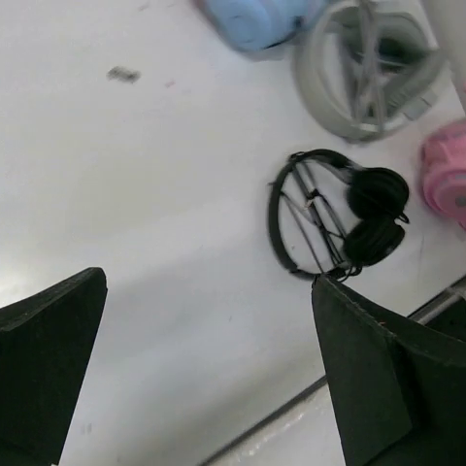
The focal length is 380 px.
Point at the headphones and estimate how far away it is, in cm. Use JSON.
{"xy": [379, 193], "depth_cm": 44.6}
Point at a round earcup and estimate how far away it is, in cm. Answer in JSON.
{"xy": [376, 237], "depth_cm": 43.5}
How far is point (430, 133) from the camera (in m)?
0.588
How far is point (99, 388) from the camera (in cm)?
33.3
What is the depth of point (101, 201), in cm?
36.1
